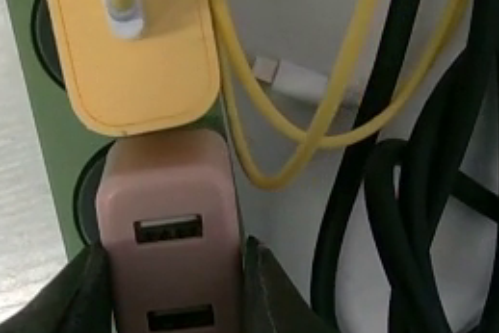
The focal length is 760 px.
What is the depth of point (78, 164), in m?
0.184
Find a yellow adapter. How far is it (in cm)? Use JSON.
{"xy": [147, 81], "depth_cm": 13.2}
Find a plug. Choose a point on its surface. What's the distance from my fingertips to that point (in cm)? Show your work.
Where the fingertips would meet: pixel (177, 267), depth: about 14.9 cm
Plug: pixel (164, 204), depth: about 13.8 cm
Forward = object depth - fingertip depth = 13.8 - 14.9 = -1.1 cm
Right of the fingertips: about -0.2 cm
Down from the fingertips: about -1.3 cm
Distance = sqrt(forward^2 + right^2 + down^2) = sqrt((-1.1)^2 + (-0.2)^2 + (-1.3)^2) = 1.7 cm
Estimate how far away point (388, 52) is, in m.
0.190
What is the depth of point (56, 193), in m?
0.187
